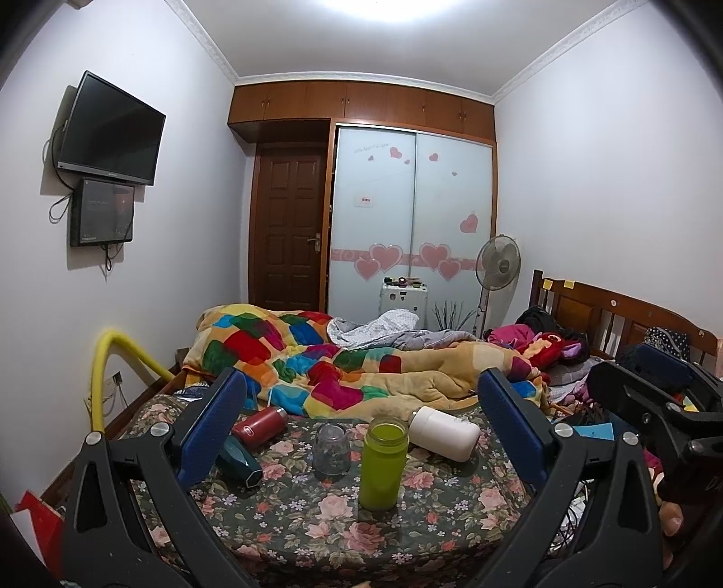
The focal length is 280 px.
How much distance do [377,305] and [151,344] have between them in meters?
1.846

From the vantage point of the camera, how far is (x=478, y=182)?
2283 mm

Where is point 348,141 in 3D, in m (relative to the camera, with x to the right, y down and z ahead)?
(-0.125, -1.321, 2.205)

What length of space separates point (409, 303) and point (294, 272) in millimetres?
1447

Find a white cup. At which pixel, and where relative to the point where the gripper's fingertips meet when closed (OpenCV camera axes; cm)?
(445, 433), offset (15.8, 23.2, 32.9)

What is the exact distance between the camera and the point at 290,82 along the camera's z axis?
201.2 centimetres

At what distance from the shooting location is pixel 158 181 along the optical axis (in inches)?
50.40

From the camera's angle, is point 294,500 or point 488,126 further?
point 488,126

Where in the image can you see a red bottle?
(260, 422)

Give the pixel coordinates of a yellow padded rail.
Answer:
[99, 369]

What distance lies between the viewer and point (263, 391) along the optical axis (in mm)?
789

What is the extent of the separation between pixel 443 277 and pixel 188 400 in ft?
7.197

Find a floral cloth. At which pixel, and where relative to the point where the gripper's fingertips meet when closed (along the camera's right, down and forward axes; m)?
(316,519), offset (-0.073, 0.327, 0.194)

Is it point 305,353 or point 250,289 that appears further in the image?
point 250,289

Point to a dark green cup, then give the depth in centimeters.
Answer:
[239, 458], 37.4 centimeters

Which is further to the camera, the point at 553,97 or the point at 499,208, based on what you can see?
the point at 499,208

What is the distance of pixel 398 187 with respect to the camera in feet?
7.522

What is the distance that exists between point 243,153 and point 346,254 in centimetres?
169.9

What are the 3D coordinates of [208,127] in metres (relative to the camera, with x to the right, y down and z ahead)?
(-1.265, -1.345, 1.727)

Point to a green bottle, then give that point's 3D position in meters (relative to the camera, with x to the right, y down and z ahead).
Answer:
(383, 461), at (0.028, 0.224, 0.318)

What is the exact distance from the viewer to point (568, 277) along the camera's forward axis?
53.55 inches

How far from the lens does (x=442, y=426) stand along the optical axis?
1.544 feet

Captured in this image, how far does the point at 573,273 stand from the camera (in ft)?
4.289
